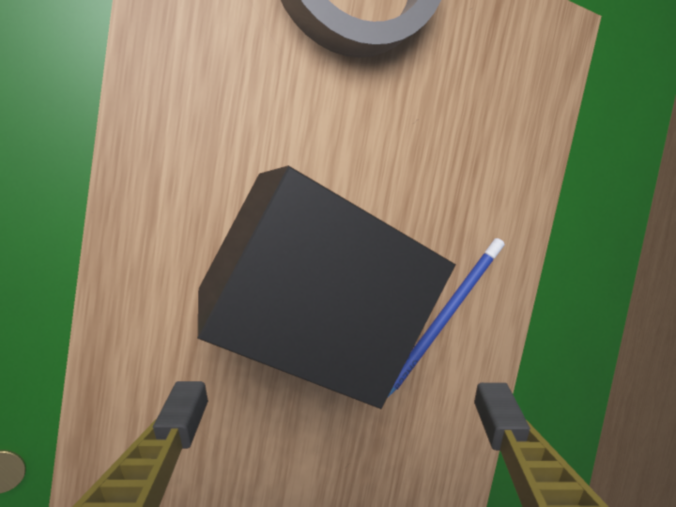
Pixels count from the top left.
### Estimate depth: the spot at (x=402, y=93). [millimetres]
257

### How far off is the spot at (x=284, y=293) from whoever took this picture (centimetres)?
16.3

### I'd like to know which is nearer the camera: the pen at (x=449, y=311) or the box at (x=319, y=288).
box

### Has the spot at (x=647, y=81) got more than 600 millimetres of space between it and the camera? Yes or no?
no

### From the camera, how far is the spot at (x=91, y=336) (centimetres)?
22.1

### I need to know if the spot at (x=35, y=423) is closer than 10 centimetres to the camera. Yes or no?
no

